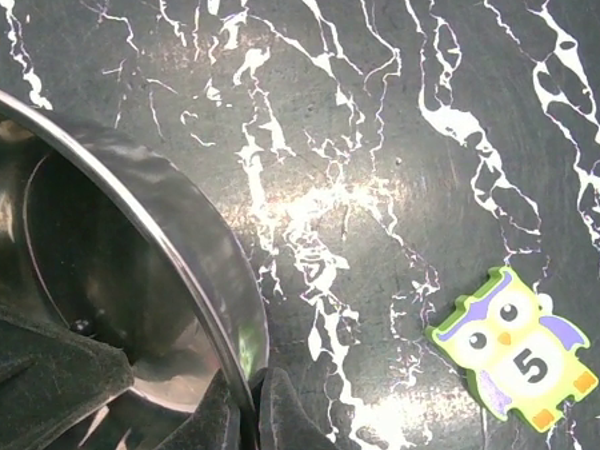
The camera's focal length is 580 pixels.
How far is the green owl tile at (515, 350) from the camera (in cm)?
26.6
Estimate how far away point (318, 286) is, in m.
0.289
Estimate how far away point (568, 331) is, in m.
0.262
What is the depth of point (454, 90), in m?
0.279
